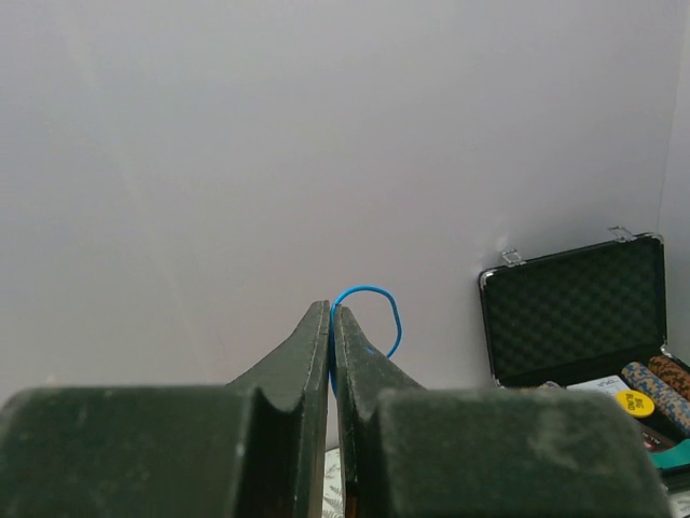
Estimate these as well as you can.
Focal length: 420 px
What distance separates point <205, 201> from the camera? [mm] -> 537
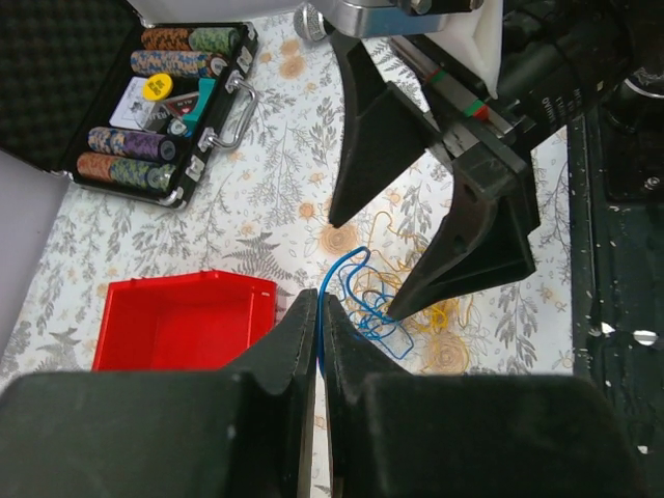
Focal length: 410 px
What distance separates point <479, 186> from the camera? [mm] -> 138
